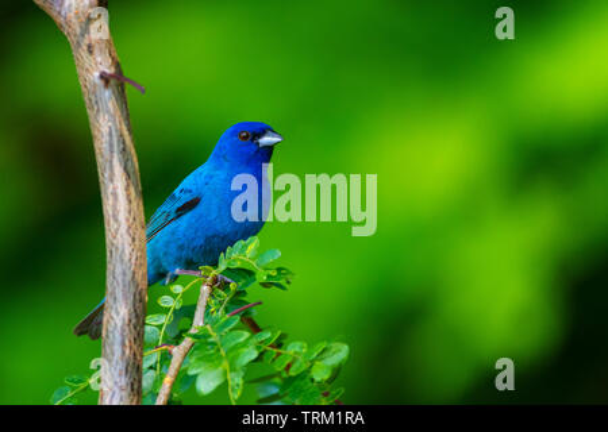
range to the blue bird located at (201,211) = 521 millimetres
the blue bird located at (201,211) longest visible dimension = 120 millimetres
